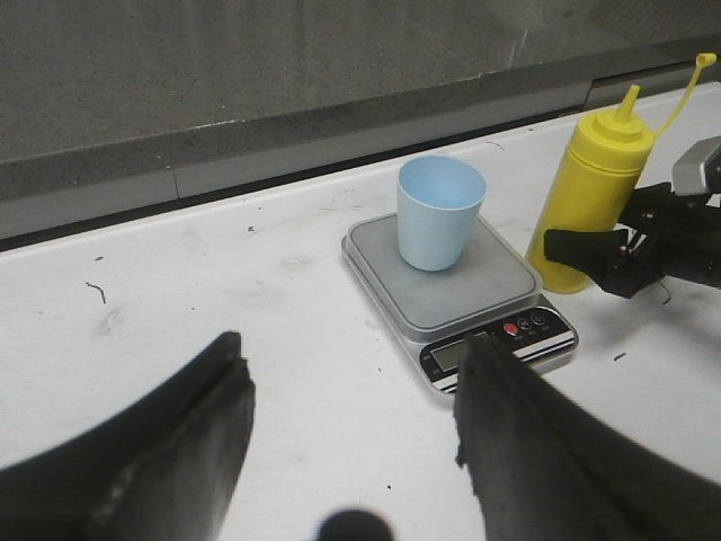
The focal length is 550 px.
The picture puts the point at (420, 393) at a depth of 44.7 centimetres.
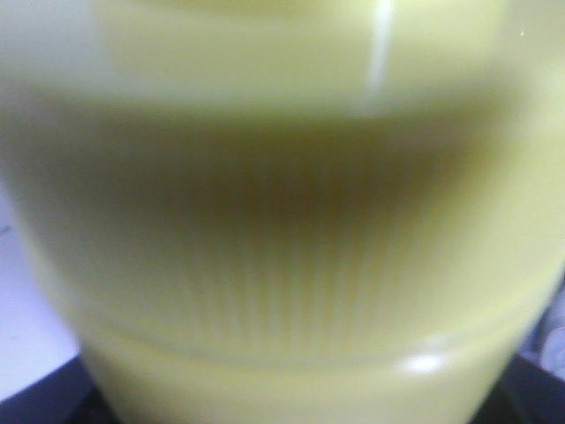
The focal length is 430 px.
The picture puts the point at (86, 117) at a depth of 13.1 centimetres.
